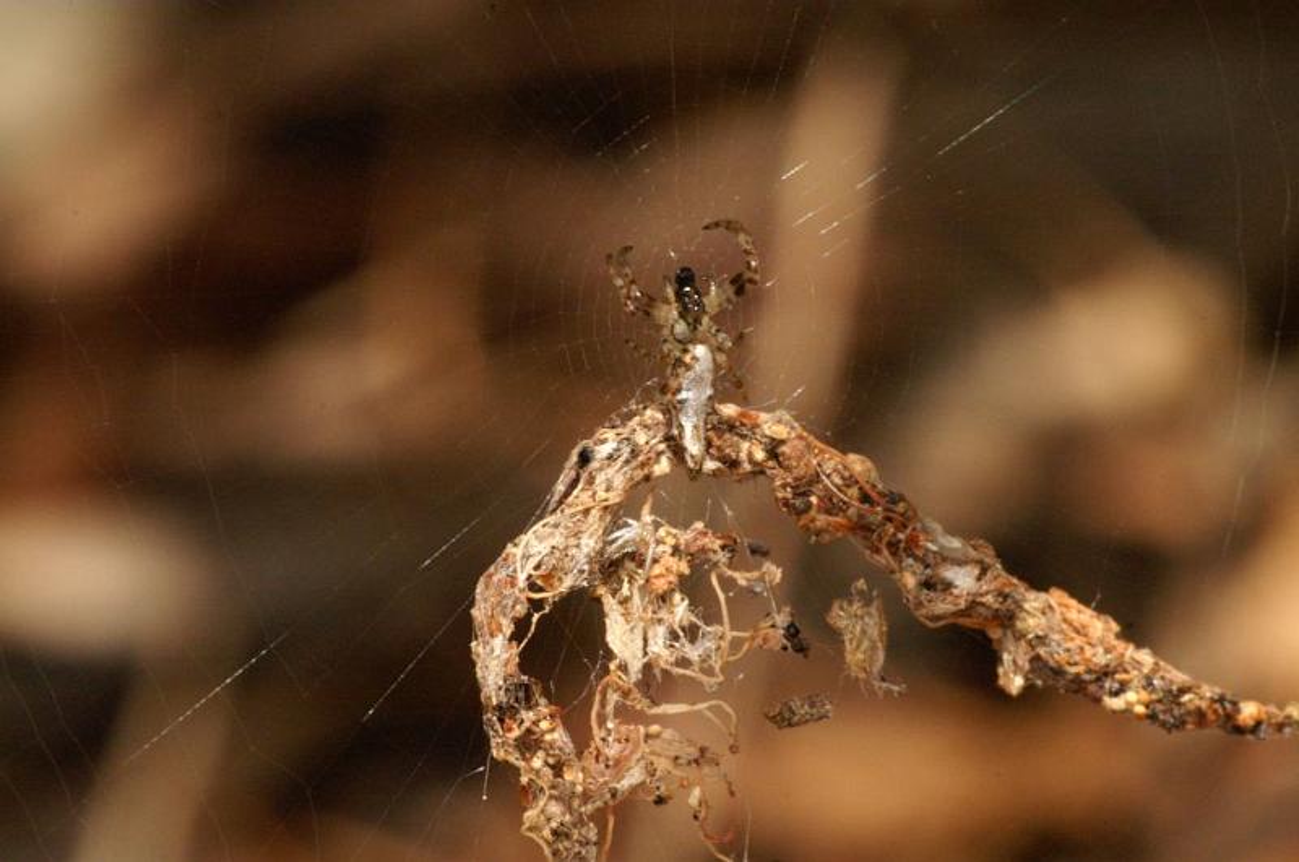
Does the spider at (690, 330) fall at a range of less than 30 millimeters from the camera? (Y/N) N
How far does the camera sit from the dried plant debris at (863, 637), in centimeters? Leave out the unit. 8.4
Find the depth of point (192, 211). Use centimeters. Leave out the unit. 9.7
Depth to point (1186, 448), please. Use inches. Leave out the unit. 4.1
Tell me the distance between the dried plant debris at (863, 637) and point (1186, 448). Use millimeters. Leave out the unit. 30
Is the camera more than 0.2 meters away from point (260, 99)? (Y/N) N
